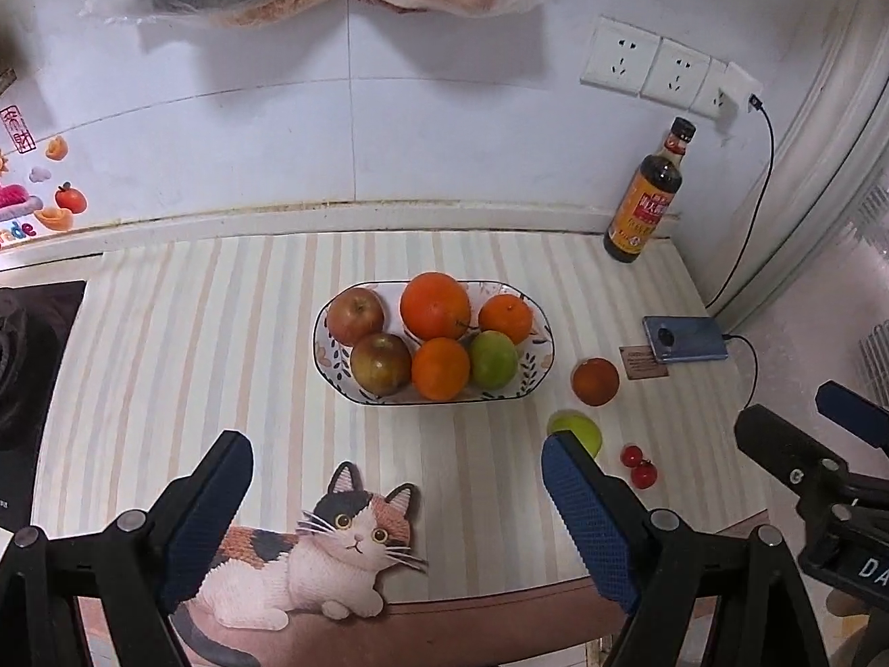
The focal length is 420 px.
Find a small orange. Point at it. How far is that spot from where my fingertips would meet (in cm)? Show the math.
Where the fingertips would meet: at (394, 427), depth ≈ 13.1 cm
Small orange: at (442, 361), depth ≈ 40.1 cm
Ahead = object depth - fingertip depth = 40.1 - 13.1 = 27.0 cm
Right of the fingertips ≈ 4.7 cm
Down from the fingertips ≈ 0.7 cm
Total distance = √(ahead² + right² + down²) = √(27.0² + 4.7² + 0.7²) = 27.4 cm
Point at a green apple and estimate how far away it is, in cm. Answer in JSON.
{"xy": [573, 416], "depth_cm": 40.5}
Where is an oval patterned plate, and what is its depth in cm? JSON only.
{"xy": [536, 349], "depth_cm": 47.0}
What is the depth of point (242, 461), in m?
0.11
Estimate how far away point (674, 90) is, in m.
0.38
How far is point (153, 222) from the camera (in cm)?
53.6
